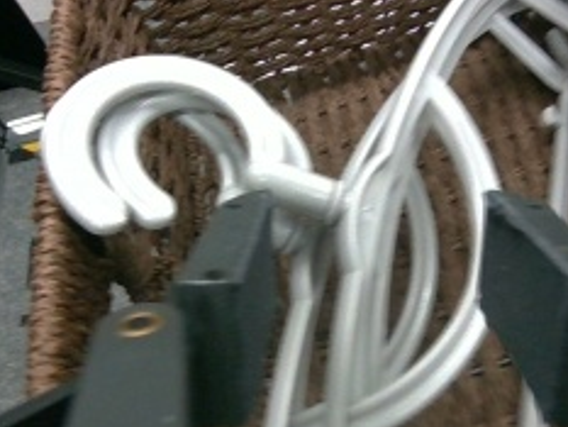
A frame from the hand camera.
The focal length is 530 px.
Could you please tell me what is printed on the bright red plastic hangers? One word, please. White
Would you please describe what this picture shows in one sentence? A gripper's dark jaws are positioned around white plastic hangers in a brown woven basket.
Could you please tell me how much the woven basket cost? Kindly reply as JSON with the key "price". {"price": "cannot be determined from the photo"}
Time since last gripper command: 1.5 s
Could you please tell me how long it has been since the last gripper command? It has been 1.5 seconds since the last gripper command.
Report the depth value at the hook at <118, 150>. (Unit: centimeters) Round it. Digits only. 16
